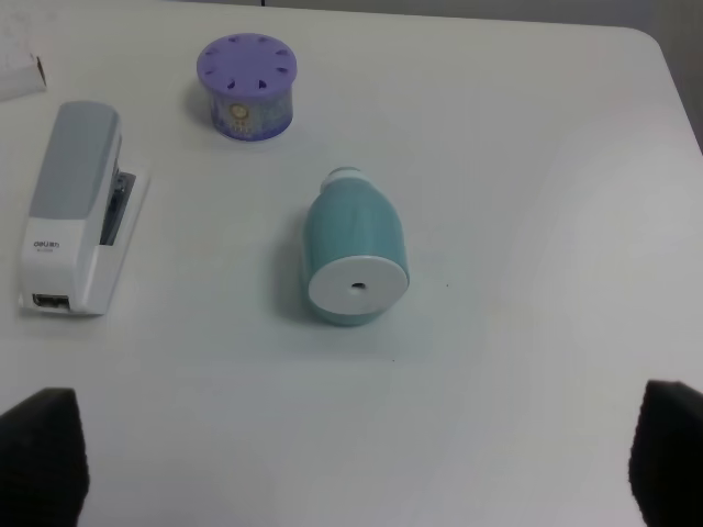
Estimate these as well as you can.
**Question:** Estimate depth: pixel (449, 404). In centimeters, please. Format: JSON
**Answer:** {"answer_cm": 41.0}

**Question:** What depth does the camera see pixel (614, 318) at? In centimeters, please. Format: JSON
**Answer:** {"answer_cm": 45.2}

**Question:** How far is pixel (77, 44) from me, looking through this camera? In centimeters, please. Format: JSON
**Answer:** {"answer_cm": 62.8}

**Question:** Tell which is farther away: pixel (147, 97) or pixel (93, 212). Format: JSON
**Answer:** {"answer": "pixel (147, 97)"}

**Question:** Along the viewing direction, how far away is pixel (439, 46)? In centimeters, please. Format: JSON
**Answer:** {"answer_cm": 65.0}

